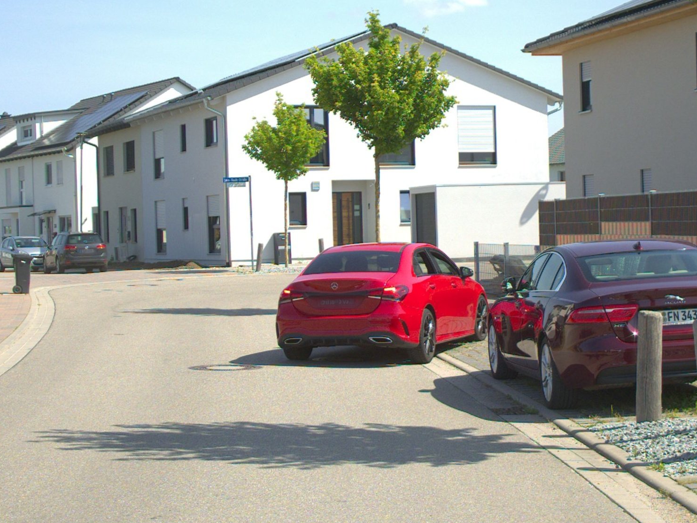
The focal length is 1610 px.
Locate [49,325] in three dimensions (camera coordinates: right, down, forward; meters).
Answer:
(-4.77, 1.02, 25.62)

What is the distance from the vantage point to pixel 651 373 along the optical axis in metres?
12.1

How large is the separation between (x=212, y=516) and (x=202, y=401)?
619 cm

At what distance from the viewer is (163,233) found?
218 feet

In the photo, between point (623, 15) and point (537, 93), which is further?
point (537, 93)

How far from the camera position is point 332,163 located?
57878 millimetres

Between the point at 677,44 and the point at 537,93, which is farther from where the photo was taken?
the point at 537,93

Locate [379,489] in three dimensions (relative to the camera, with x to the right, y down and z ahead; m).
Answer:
(0.19, 1.37, 9.78)

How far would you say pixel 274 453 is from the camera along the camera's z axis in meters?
11.4

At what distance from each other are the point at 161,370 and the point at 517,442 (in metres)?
6.84

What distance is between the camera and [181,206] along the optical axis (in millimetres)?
63894

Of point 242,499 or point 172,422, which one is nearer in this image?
point 242,499

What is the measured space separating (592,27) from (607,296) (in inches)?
1065

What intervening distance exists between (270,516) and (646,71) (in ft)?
95.6

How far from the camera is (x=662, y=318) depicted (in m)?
12.4

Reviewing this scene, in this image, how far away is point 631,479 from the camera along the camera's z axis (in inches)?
402

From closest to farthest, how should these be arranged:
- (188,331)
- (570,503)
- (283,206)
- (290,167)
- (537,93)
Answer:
(570,503), (188,331), (290,167), (283,206), (537,93)

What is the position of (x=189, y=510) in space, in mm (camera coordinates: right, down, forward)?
(-893, 1390, 9050)

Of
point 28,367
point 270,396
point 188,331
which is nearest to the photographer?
point 270,396

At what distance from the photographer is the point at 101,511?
8.96 metres

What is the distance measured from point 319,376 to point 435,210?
129ft

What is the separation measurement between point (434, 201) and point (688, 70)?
2281 centimetres

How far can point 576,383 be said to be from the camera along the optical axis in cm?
1360
